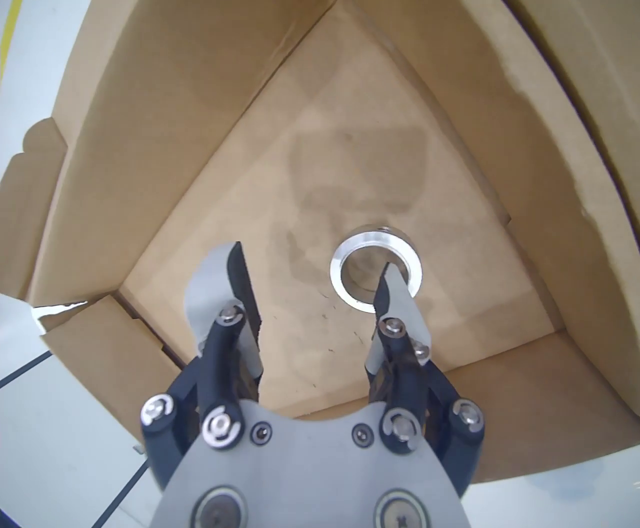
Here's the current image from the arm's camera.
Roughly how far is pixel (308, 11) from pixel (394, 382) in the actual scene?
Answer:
15.3 centimeters
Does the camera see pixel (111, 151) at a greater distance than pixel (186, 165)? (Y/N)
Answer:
N
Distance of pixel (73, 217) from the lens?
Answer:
13.2 centimeters
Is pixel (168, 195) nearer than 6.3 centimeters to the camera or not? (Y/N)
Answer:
N
